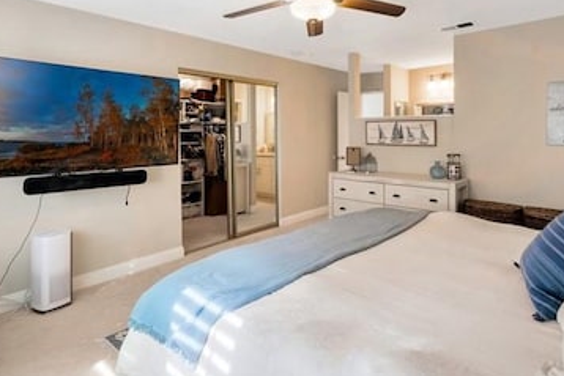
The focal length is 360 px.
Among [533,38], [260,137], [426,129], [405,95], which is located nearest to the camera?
[533,38]

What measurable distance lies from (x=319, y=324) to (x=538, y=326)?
0.72 meters

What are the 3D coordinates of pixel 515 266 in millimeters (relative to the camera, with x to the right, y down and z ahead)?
(1106, 360, 1649)

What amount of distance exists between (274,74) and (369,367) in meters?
4.30

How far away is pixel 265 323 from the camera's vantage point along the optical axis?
1290 mm

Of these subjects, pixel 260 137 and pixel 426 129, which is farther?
pixel 260 137

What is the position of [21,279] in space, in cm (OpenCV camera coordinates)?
(-199, 67, 315)

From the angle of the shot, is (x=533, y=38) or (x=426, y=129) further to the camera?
(x=426, y=129)

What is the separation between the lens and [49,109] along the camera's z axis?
2.94 meters

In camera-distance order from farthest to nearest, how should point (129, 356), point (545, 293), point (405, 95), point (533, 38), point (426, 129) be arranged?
point (405, 95)
point (426, 129)
point (533, 38)
point (129, 356)
point (545, 293)

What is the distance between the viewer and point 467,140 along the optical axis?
3.67 meters

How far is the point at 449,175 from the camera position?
376cm

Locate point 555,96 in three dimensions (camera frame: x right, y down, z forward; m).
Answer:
(2.52, -0.84, 3.00)

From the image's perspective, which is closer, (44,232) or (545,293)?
(545,293)

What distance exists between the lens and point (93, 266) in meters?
3.52

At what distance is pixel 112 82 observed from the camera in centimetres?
324

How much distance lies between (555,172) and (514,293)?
2427 millimetres

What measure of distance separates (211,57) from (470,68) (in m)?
2.84

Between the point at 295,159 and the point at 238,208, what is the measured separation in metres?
1.06

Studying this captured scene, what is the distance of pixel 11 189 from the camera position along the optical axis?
9.93 ft

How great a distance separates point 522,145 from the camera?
10.7ft

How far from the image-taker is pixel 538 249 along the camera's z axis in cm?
140

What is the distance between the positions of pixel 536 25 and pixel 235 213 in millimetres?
3869
